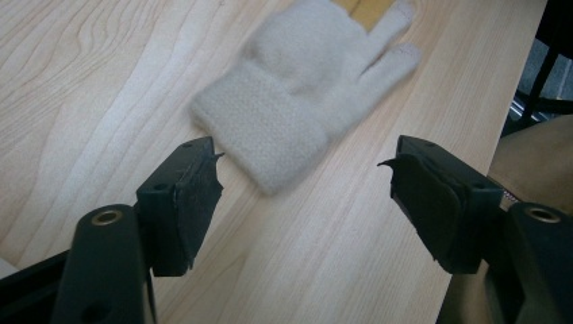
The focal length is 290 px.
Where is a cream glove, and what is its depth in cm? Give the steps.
Location: (307, 83)
Endpoints: (263, 24), (359, 121)
Size in the image = √((359 − 263)² + (121 − 24)²) = 136 px
True size ≈ 8.9 cm
Distance from the camera = focal length × true size / size in the image = 290 × 8.9 / 136 = 19.0 cm
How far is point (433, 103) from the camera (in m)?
0.23
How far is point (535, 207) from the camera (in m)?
0.07
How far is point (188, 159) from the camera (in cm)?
8.8
